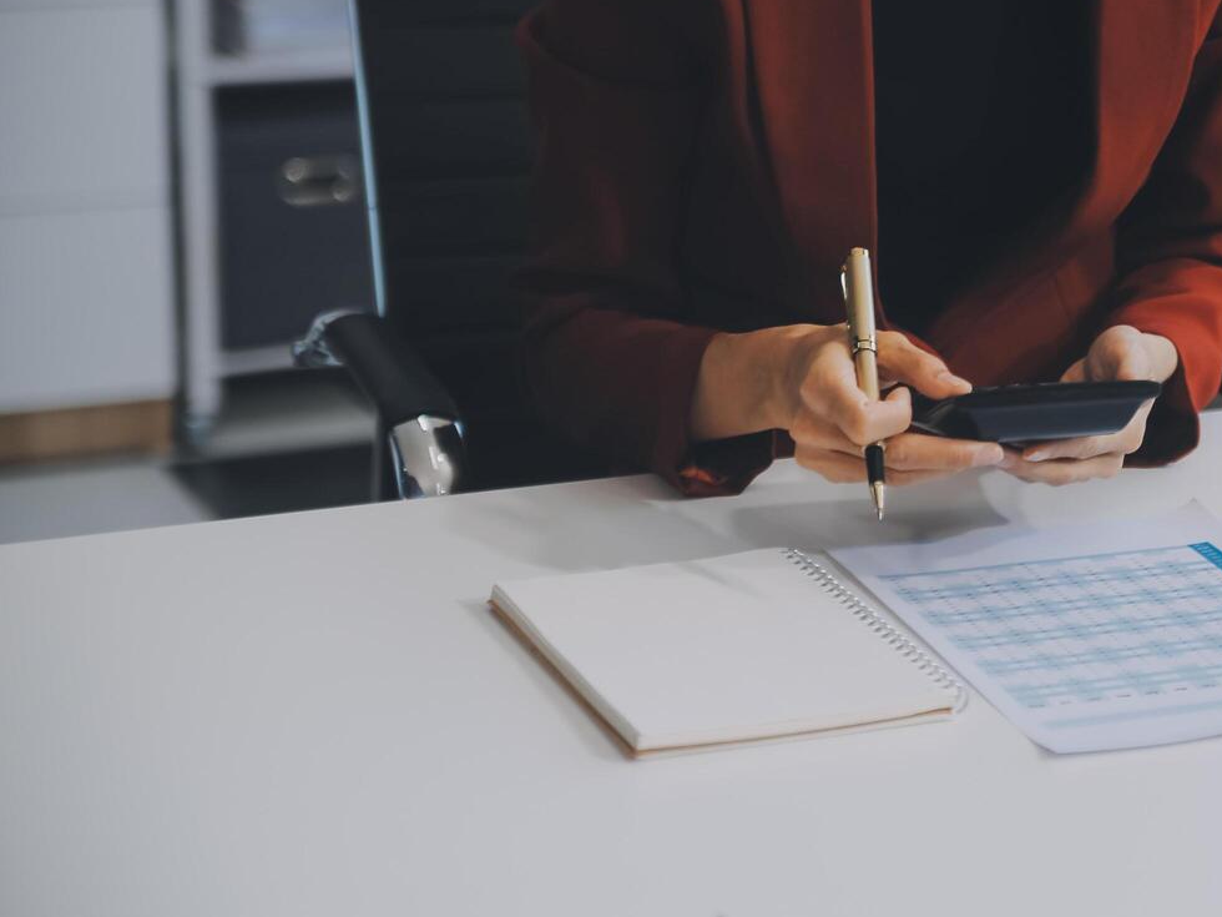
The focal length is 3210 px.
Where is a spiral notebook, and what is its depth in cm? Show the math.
Location: (726, 653)
Opposite edges: (499, 613), (962, 685)
Span in the image = sqrt((962 - 499)**2 + (685 - 613)**2) = 469 px
Physical span ~ 21.1 cm
Distance from the camera = focal length * physical span / span in the image = 3210 * 21.1 / 469 = 144.4 cm
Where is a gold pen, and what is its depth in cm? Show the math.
Location: (865, 356)
Opposite edges: (854, 247), (880, 519)
Span in the image = sqrt((880 - 854)**2 + (519 - 247)**2) = 273 px
Physical span ~ 13.1 cm
Distance from the camera = focal length * physical span / span in the image = 3210 * 13.1 / 273 = 154.0 cm
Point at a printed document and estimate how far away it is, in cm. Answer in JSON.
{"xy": [1137, 633], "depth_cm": 148.2}
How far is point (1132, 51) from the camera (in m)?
1.775
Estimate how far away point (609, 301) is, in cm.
177.7
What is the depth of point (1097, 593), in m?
1.526
